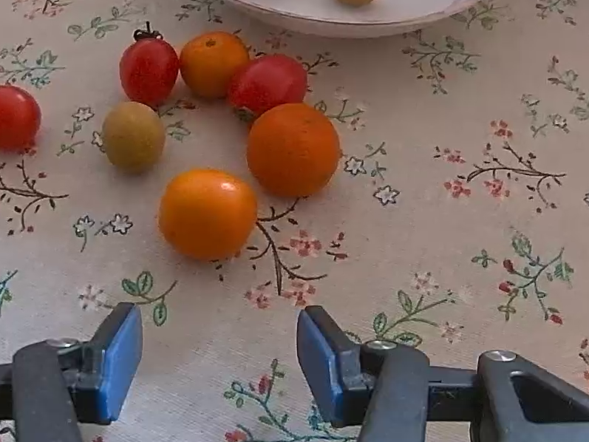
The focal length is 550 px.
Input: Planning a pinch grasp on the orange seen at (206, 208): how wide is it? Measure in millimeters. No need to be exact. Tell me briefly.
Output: To fit around the orange seen at (206, 208), the fingers should spread 32 mm.
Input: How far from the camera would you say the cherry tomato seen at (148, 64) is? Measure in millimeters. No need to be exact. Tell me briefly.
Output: The cherry tomato seen at (148, 64) sits 232 mm from the camera.
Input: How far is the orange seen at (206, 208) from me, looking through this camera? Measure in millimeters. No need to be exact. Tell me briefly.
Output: From the viewpoint of this photo, the orange seen at (206, 208) is 181 mm away.
